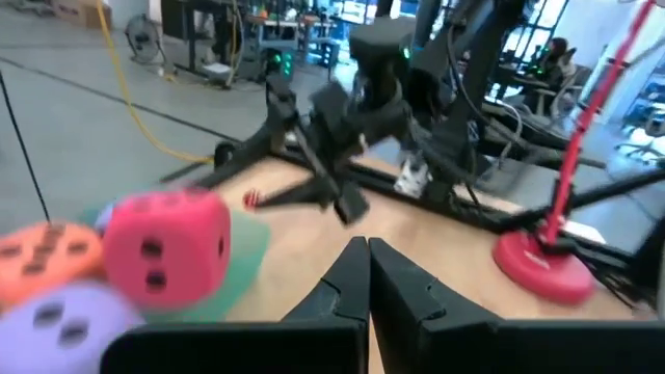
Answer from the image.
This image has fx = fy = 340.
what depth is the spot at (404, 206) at From the viewpoint of this photo, the spot at (404, 206) is 654 mm away.
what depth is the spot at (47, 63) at From the viewpoint of this photo, the spot at (47, 63) is 3578 mm away.
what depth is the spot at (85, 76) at From the viewpoint of this photo, the spot at (85, 76) is 3465 mm away.
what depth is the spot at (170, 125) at From the viewpoint of this photo, the spot at (170, 125) is 2842 mm away.
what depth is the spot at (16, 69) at From the viewpoint of this photo, the spot at (16, 69) is 3257 mm away.
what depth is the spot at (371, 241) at From the viewpoint of this photo, the spot at (371, 241) is 103 mm away.
